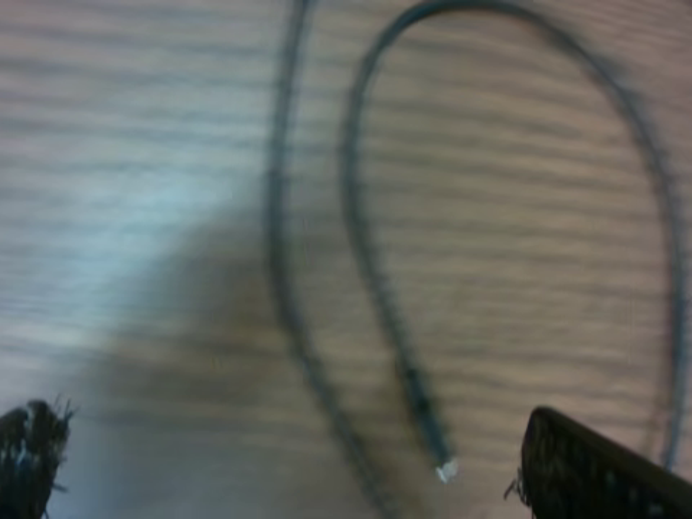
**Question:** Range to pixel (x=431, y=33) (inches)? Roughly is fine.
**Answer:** 7 in, roughly.

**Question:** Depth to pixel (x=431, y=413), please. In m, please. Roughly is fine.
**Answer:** Close to 0.18 m.

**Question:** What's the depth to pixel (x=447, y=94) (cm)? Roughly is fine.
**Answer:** Pixel (x=447, y=94) sits about 17 cm away.

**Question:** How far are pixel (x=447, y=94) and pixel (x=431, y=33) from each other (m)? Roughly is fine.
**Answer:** Close to 0.02 m.

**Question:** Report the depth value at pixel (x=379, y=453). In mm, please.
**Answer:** That's 172 mm.

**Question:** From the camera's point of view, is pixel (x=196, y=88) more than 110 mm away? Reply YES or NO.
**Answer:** YES.

